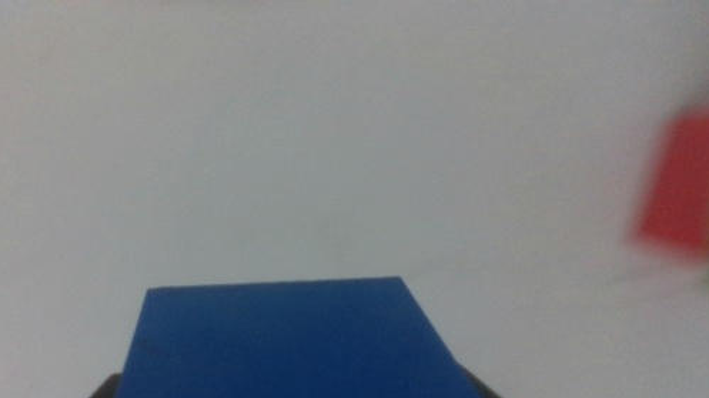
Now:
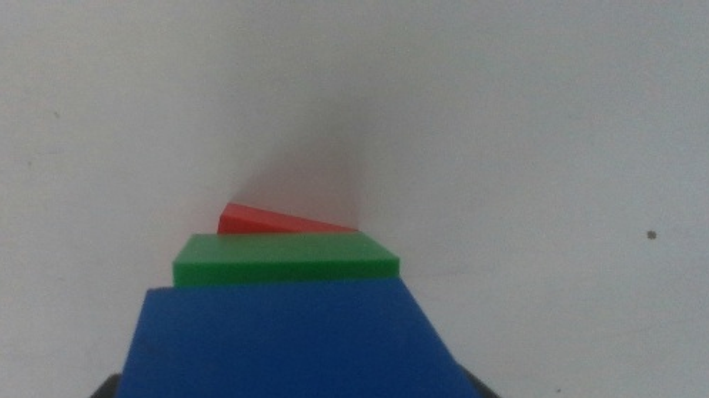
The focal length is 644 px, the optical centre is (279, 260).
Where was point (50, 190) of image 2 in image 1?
[478, 114]
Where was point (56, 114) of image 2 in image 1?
[488, 45]
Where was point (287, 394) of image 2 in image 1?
on the gripper
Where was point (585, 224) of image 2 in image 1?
out of view
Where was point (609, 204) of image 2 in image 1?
out of view
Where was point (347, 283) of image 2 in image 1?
moved
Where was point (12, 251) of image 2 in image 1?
[440, 172]
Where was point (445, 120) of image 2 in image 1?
out of view
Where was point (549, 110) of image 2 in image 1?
out of view
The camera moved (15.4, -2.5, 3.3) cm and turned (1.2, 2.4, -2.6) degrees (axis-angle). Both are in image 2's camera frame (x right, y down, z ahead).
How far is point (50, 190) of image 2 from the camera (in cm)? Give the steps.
In image 1: (478, 114)
Lens distortion: small
Without the rotation = (478, 114) rotated by (-1.2, -2.4, 2.6) degrees = (454, 138)
Disparity in x = 454 - 50 = 404 px
Pixels from centre = 454 - 279 = 175 px
Depth = (focal length * move right - pixels from centre * move ahead) / disparity = (644 * 15.4 - 175 * 3.3) / 404 = (9917.6 - 577.5) / 404 = 9340.1 / 404 = 23.1 cm
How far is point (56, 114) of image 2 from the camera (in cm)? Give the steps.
In image 1: (488, 45)
Lens distortion: small
Without the rotation = (488, 45) rotated by (-1.2, -2.4, 2.6) degrees = (466, 71)
Disparity in x = 466 - 56 = 410 px
Pixels from centre = 466 - 279 = 187 px
Depth = (focal length * move right - pixels from centre * move ahead) / disparity = (644 * 15.4 - 187 * 3.3) / 410 = (9917.6 - 617.1) / 410 = 9300.5 / 410 = 22.7 cm
